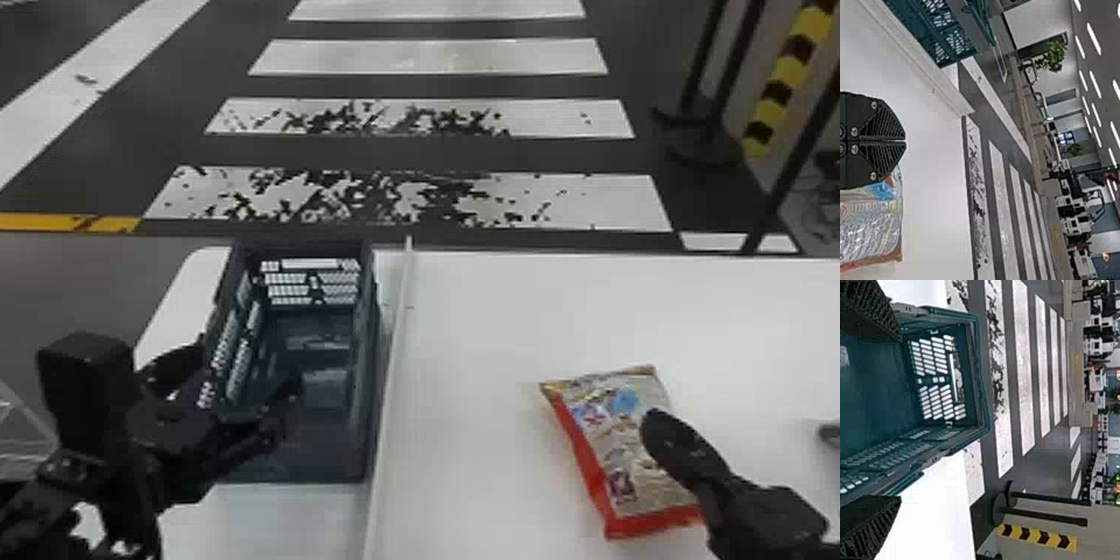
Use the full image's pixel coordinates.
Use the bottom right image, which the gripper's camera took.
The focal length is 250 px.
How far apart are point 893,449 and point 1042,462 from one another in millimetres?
4006

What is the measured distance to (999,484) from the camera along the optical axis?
8.755 feet

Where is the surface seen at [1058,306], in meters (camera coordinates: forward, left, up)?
(5.200, -1.664, 2.404)

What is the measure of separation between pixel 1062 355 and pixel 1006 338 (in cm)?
314.4

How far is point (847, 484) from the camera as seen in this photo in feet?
0.94

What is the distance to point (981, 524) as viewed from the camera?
235.5cm

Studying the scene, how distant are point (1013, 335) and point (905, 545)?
2816 mm

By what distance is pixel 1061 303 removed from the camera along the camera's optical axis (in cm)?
535.3

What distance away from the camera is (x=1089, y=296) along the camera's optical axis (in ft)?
22.95

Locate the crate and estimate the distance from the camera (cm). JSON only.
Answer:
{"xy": [861, 397], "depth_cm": 40.7}

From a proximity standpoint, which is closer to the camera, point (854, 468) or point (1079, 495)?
point (854, 468)

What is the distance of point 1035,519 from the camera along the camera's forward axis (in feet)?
8.72

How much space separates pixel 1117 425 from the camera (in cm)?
1321.9

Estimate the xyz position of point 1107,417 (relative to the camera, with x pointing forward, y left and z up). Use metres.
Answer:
(13.160, -6.893, 0.157)

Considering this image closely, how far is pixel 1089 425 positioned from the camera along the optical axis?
20.282 ft

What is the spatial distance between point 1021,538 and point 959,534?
6.679ft

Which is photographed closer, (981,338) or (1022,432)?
(981,338)

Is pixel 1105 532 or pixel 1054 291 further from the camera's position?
pixel 1054 291
